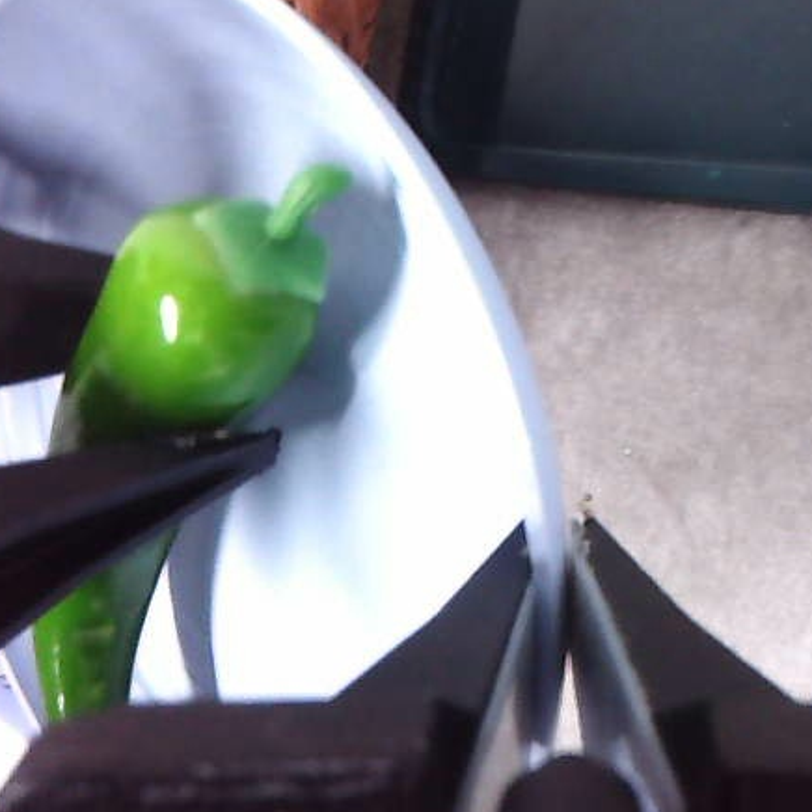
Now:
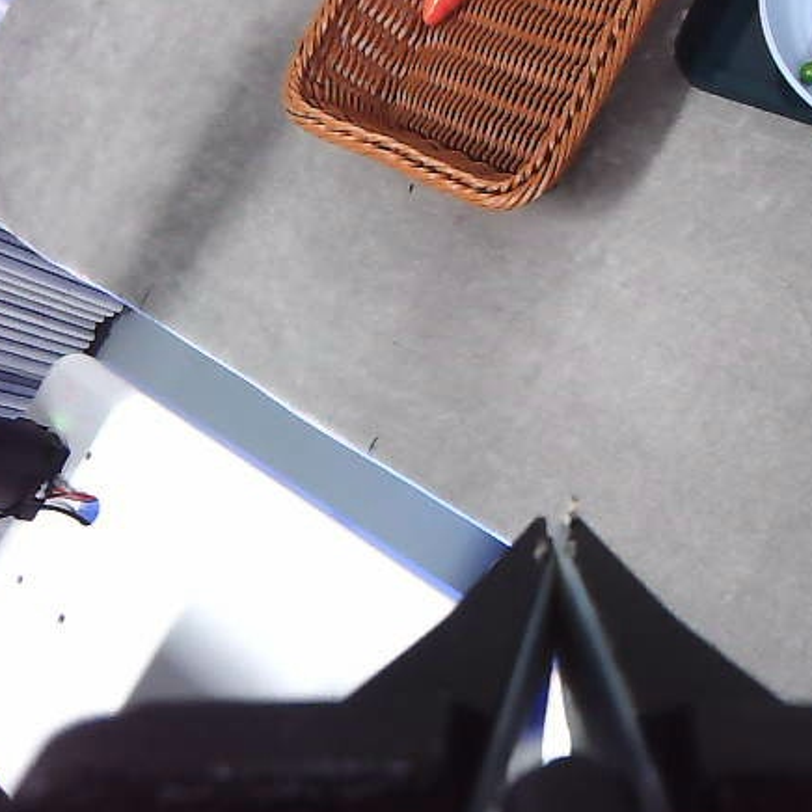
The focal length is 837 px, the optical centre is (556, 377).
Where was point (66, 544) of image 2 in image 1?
out of view
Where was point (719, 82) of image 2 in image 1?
[465, 167]
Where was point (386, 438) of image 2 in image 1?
hidden
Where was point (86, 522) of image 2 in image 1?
out of view
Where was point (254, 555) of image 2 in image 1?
out of view
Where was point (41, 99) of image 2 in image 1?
out of view
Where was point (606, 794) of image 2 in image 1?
on the gripper
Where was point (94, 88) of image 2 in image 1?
out of view
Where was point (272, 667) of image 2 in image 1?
out of view
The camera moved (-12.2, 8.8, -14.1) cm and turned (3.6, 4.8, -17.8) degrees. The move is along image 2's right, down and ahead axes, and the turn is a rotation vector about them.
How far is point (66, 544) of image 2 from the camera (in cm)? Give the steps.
Match in image 1: out of view, so can't triangulate
Estimated depth ≈ 54.1 cm
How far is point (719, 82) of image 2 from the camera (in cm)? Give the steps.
Match in image 1: (465, 167)
Lens distortion: small
Without the rotation = (465, 167) rotated by (-3.6, -4.8, 17.8) degrees = (457, 191)
Disparity in x = 457 − 719 = -262 px
Pixels from centre = 457 − 556 = -99 px
Depth = (focal length × move right − pixels from centre × move ahead) / disparity = (837 × (-12.2) − (-99) × (-14.1)) / (-262) = (-10211.4 − 1395.9) / (-262) = -11607.3 / (-262) = 44.3 cm
